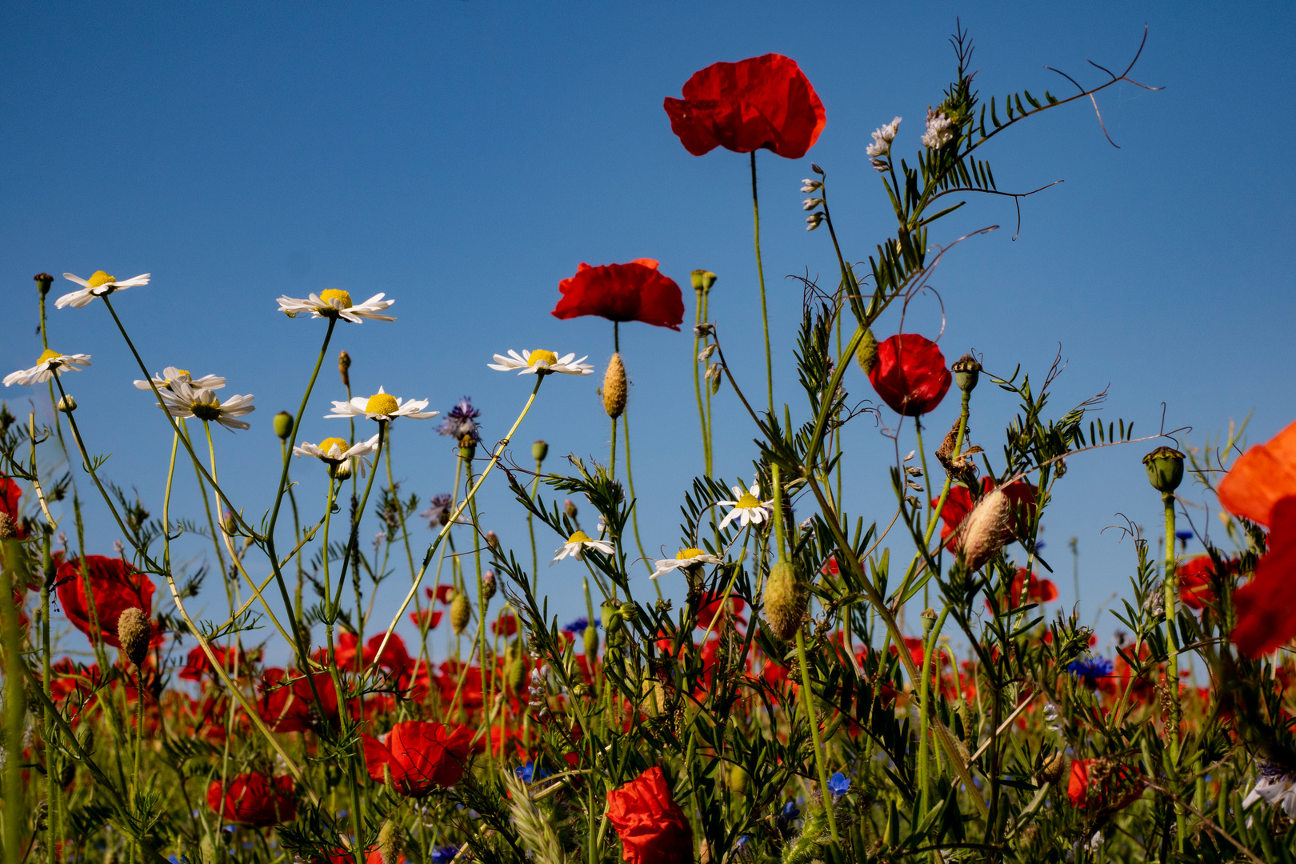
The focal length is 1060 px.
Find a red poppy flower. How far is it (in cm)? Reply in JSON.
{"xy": [748, 108], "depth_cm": 38.2}
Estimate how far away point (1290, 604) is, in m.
0.183
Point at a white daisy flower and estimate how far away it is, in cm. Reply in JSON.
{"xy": [338, 306], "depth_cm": 42.8}
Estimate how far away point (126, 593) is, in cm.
55.9
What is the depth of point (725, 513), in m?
0.415
